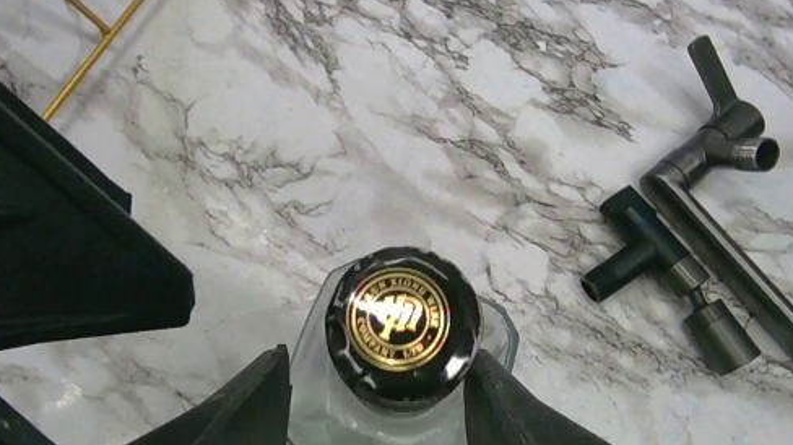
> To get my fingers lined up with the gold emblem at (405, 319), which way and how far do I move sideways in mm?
Right by 6 millimeters
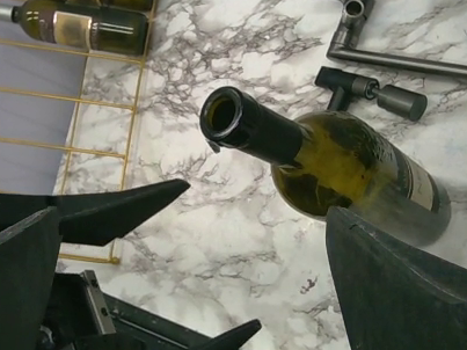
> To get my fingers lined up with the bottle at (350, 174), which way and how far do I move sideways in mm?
Right by 92 millimeters
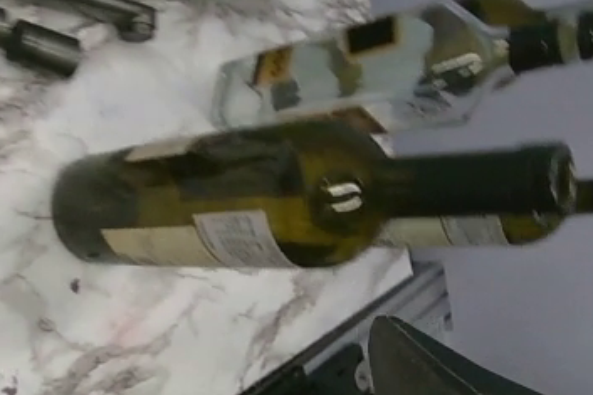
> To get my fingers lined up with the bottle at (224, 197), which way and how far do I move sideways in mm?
Right by 17 millimeters
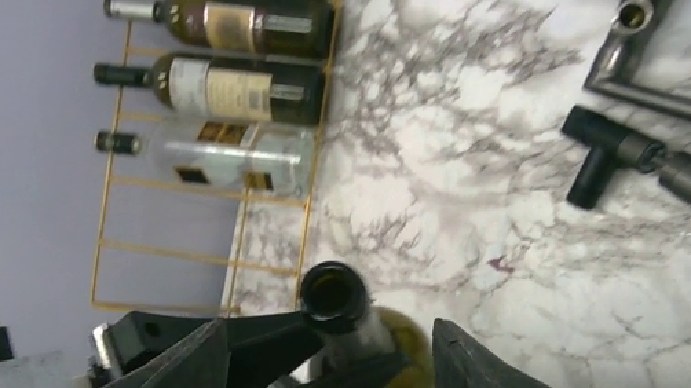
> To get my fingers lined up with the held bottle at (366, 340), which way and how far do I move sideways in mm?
Right by 13 millimeters
